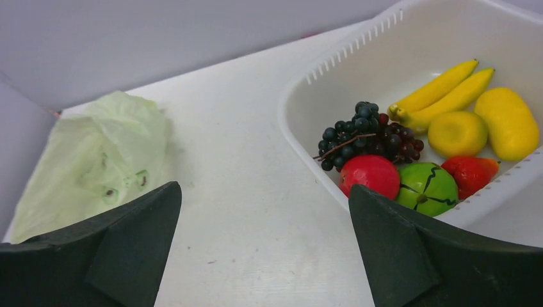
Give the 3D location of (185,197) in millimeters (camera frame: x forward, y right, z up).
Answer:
(557, -168, -90)

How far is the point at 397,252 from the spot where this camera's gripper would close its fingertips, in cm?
7.5

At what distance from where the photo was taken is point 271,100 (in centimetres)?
61.4

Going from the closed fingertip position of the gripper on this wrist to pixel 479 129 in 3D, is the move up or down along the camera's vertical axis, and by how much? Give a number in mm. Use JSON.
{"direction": "up", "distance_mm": 51}

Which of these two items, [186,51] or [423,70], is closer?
[423,70]

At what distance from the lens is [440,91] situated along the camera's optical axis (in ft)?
1.457

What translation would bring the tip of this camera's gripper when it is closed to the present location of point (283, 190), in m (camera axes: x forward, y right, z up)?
(0.345, 0.029, -0.049)

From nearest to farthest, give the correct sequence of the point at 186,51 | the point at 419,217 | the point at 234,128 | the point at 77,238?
the point at 77,238
the point at 419,217
the point at 234,128
the point at 186,51

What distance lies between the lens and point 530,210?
1.194 feet

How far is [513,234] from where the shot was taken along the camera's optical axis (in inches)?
14.04

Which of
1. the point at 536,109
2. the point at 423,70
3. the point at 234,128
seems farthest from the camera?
the point at 234,128

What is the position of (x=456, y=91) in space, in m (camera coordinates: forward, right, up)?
(0.432, 0.294, 0.096)

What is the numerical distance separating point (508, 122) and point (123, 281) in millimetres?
477

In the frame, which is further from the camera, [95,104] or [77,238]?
[95,104]

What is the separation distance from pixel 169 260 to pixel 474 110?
1.859 ft

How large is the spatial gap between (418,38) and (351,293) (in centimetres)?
41.2

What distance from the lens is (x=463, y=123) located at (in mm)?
387

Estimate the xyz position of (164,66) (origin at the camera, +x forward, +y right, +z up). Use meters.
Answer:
(0.762, -0.288, 0.238)

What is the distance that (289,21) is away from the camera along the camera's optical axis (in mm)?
655

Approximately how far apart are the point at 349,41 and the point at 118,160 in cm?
51.5

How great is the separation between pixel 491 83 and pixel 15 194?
1.118 metres

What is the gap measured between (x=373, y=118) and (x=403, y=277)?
32.9 cm

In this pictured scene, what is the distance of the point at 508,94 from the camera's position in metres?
0.392

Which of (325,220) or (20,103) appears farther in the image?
(20,103)

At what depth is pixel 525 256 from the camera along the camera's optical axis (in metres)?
0.048

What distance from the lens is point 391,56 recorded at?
1.520 ft

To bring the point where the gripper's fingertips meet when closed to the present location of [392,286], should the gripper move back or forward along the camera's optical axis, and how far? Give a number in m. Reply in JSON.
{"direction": "back", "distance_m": 0.053}
